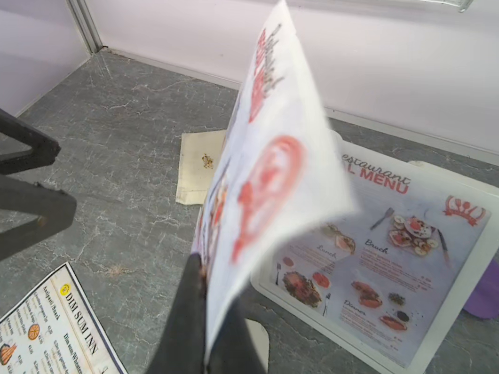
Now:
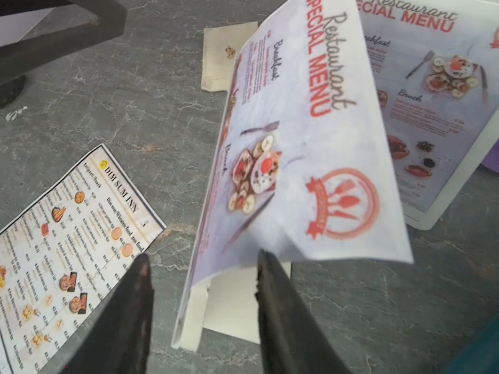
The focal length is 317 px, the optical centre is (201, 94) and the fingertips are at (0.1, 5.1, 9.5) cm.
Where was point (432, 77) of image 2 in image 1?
[395, 232]
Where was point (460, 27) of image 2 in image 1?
[414, 191]
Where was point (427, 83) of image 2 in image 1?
[391, 237]
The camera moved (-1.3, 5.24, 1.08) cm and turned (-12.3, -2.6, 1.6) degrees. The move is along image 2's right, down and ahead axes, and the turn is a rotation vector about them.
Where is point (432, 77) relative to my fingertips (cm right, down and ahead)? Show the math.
Match in image 1: (395, 232)
Lens distortion: small, but non-square pixels can throw off triangulation
Depth by eye ≈ 23.0 cm
Right of the camera = (x - centre x) * depth / focal length = (432 - 201) * 23.0 / 317 = 16.8 cm
Down from the camera = (y - centre y) * depth / focal length = (77 - 94) * 23.0 / 317 = -1.2 cm
From the fingertips = (right, down, depth) - fingertips = (16.8, -1.2, 23.0) - (0.1, 5.1, 9.5) = (16.7, -6.3, 13.5) cm
Between the fingers? no
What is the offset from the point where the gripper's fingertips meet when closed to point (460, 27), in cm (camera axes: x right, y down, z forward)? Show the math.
Match in image 1: (414, 191)
Lens distortion: small, but non-square pixels can throw off triangulation
Depth by eye ≈ 20.6 cm
Right of the camera ≈ 16.9 cm
Down from the camera ≈ -4.0 cm
From the fingertips = (right, down, depth) - fingertips = (16.9, -4.0, 20.6) - (0.1, 5.1, 9.5) = (16.8, -9.1, 11.1) cm
Between the fingers? no
